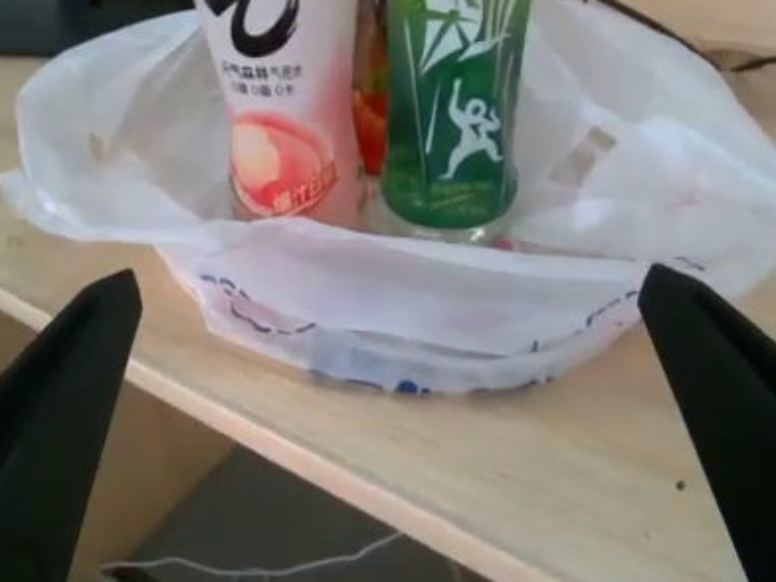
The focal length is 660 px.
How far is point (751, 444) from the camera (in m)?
0.090
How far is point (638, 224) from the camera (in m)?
0.281
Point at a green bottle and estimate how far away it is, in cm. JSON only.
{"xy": [454, 96], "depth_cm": 27.1}
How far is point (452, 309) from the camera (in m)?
0.242
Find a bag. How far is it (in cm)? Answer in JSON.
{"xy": [668, 177], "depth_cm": 27.6}
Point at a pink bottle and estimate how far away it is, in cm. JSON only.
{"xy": [276, 78], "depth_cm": 24.2}
